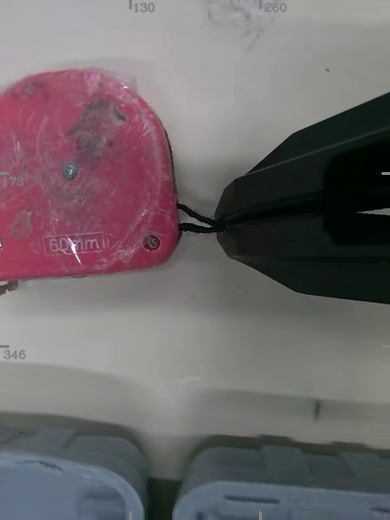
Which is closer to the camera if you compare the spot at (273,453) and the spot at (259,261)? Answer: spot at (259,261)
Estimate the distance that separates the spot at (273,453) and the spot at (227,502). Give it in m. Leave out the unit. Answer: 0.021
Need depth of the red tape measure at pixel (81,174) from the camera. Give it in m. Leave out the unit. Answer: 0.089
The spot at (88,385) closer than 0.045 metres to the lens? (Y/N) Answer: N.
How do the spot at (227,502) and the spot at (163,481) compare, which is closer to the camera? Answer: spot at (227,502)
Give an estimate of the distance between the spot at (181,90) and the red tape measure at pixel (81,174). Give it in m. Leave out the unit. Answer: 0.041
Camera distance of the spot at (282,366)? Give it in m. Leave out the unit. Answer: 0.104
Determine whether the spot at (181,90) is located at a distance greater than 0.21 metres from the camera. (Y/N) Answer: N.
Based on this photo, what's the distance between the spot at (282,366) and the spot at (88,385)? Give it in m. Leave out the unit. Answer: 0.067
